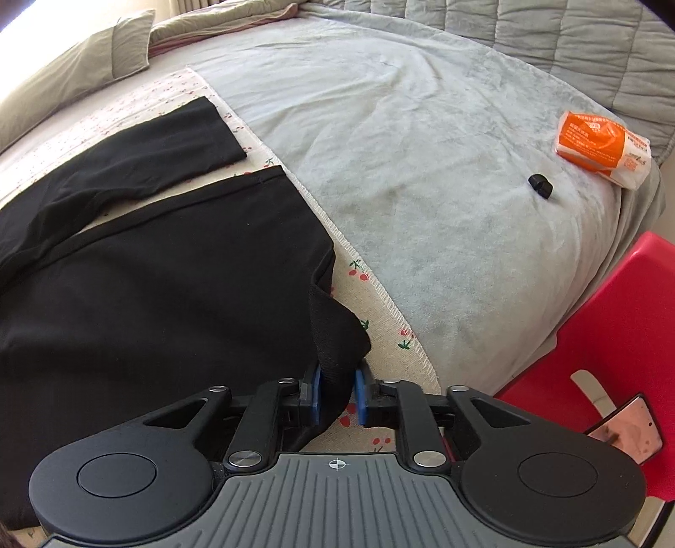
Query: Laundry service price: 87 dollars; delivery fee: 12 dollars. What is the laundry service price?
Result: 87 dollars
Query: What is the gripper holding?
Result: It is holding the edge of a piece of black fabric.
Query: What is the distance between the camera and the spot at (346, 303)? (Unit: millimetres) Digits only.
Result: 197
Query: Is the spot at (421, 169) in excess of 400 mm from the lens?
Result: no
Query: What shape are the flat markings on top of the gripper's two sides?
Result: Round, like circles
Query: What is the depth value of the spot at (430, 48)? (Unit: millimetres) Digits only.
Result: 516
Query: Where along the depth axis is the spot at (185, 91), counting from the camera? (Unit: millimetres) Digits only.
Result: 415
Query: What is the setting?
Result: A bed in a bedroom
